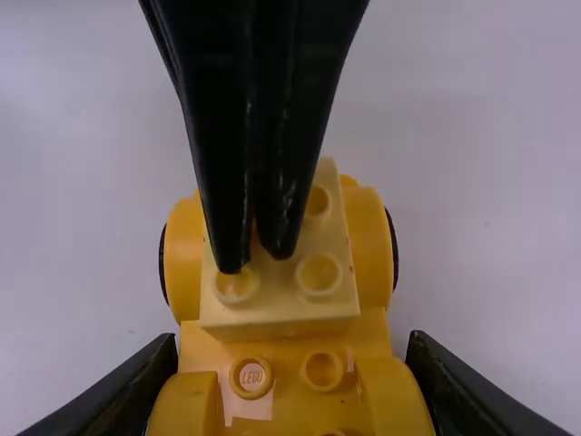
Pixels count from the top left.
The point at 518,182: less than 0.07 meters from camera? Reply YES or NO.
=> NO
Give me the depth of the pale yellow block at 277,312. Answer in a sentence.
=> Relative to the camera, the pale yellow block at 277,312 sits at a depth of 0.073 meters.
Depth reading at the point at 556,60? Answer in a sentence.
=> The camera is separated from the point at 556,60 by 0.160 meters.
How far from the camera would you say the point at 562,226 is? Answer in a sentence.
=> From the look of it, the point at 562,226 is 0.120 meters from the camera.
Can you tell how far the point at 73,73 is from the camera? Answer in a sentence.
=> The range from the camera to the point at 73,73 is 0.164 meters.
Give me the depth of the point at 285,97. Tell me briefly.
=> The depth of the point at 285,97 is 0.050 meters.
